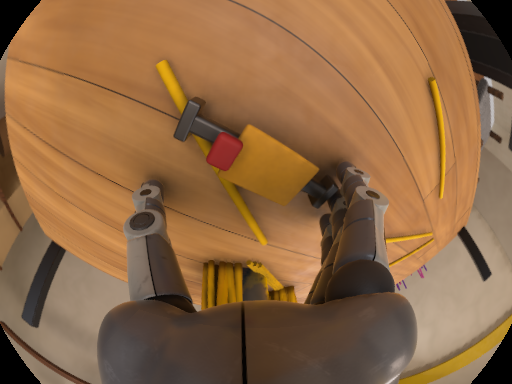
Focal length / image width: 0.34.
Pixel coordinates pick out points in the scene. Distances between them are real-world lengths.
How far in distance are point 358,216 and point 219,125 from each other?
98 millimetres

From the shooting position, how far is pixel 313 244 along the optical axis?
0.239m

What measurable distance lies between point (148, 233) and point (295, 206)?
146 mm

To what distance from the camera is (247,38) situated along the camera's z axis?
0.085m

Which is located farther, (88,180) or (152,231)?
(88,180)

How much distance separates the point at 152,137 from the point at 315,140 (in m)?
0.140

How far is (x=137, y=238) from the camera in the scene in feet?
0.255

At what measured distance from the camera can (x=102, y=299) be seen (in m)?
1.049

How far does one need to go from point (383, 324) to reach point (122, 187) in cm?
22.5

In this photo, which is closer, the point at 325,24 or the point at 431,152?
the point at 325,24

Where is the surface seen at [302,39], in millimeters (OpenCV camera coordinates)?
(33, -107, 85)

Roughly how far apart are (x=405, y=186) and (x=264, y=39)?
0.242 m

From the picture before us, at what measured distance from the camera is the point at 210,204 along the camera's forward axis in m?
0.177

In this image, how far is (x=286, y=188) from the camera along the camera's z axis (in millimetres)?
125

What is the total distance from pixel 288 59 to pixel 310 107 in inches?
1.62

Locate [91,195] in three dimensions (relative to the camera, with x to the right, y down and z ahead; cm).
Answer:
(-22.1, 0.5, 15.9)

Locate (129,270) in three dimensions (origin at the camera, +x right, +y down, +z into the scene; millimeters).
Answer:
(-62, 38, 63)

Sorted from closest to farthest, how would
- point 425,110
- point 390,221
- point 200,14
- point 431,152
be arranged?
point 200,14, point 425,110, point 431,152, point 390,221

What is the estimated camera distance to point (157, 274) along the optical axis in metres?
0.062

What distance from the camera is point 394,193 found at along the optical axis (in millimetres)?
185

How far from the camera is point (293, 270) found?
0.957ft

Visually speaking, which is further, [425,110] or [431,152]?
[431,152]

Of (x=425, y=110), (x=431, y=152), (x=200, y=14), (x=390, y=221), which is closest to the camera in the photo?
(x=200, y=14)
